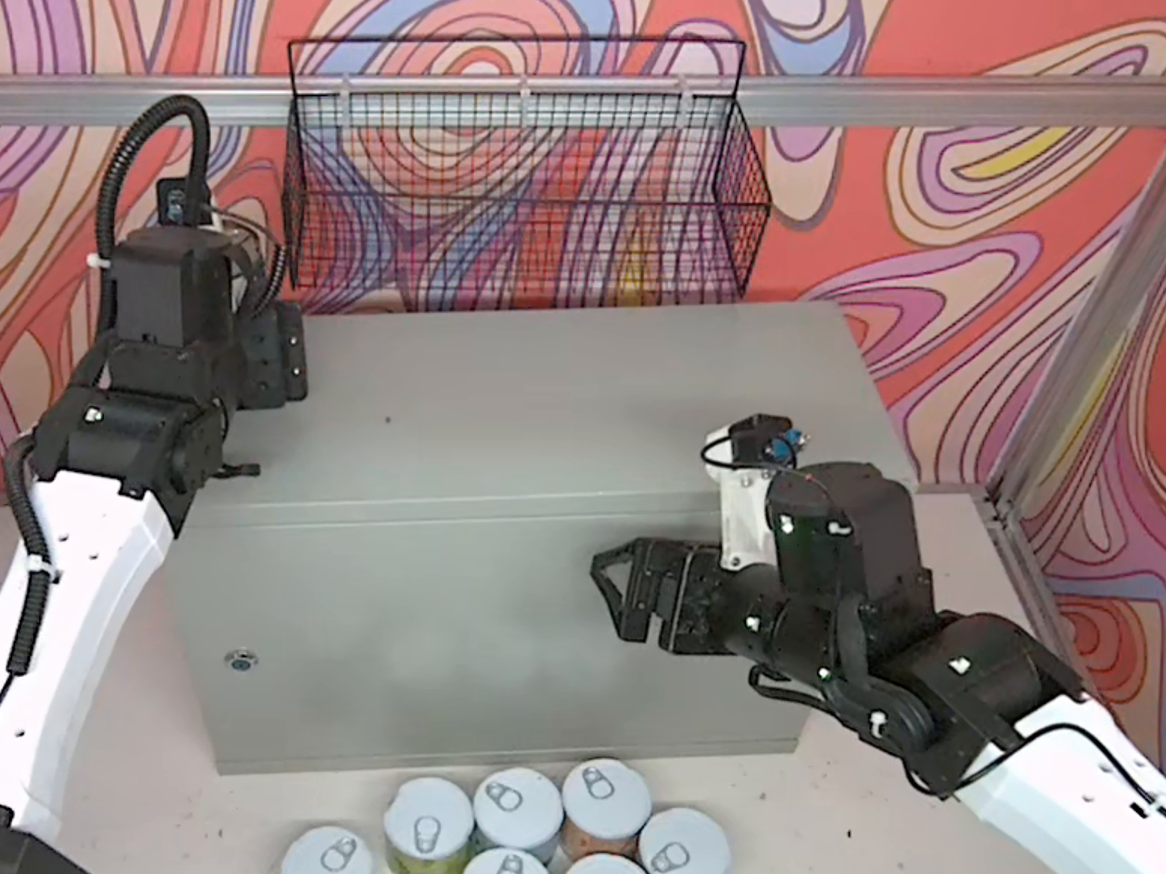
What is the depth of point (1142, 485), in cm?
105.8
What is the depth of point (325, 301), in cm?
109.7
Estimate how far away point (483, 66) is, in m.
0.931
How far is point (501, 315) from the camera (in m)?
1.102
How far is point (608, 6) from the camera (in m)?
0.897
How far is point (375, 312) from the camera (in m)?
1.104
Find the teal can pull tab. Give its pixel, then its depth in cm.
(516, 805), 92.5 cm
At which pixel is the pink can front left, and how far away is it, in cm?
(322, 870), 89.1 cm
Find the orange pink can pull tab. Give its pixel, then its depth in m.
(599, 798), 0.930 m
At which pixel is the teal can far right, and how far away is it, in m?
(688, 853), 0.900 m
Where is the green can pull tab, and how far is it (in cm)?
(428, 823), 91.2 cm
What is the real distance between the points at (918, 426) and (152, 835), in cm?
91.4
